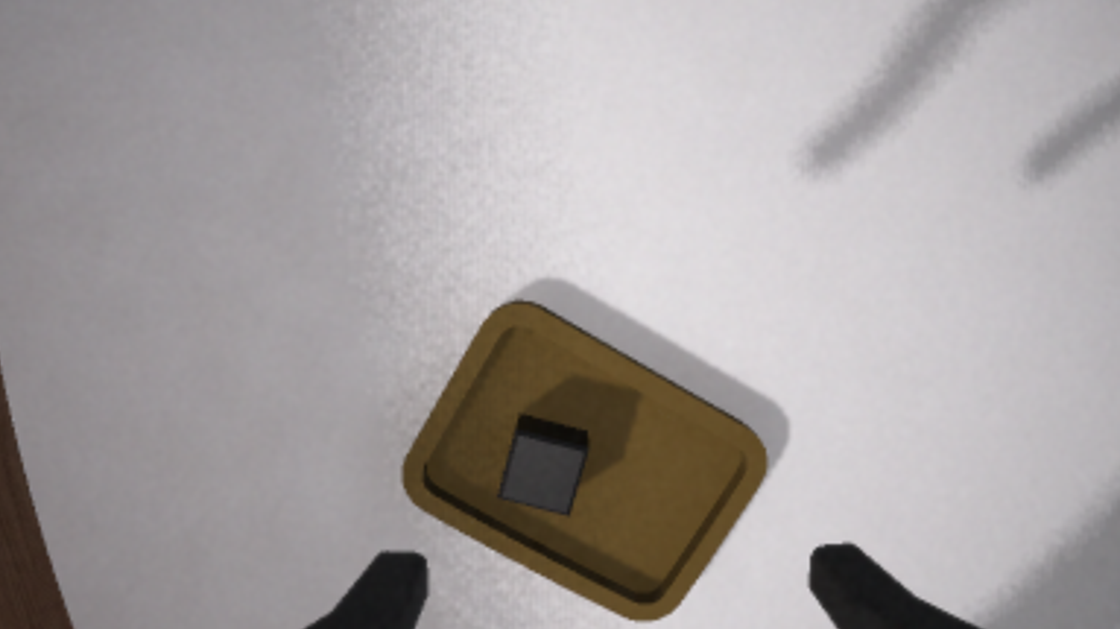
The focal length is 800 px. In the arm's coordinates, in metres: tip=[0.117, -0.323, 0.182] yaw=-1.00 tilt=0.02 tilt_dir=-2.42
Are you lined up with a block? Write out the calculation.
Block: pixel (545, 463)
Spot straight below the gripper: (594, 412)
Gap right in the image: about -0.017 m
Gap up in the image: about -0.010 m
Image right, in the arm's axes = (cos(yaw), sin(yaw)) = (cos(-1.00), sin(-1.00)) = (0.540, -0.841)
Image up, in the arm's axes = (-sin(yaw), cos(yaw)) = (0.841, 0.540)
Move = gap right * image right + gap up * image up = -0.017 * (0.540, -0.841) + (-0.010) * (0.841, 0.540) = (-0.018, 0.009) m
Goal = tip + move = (0.117, -0.323) + (-0.018, 0.009) = (0.099, -0.314) m
Length of the move = sqrt((-0.018)^2 + 0.009^2) = 0.02012 m
Lined up (within 0.02 m)? 0.02012 >= 0.02, so no
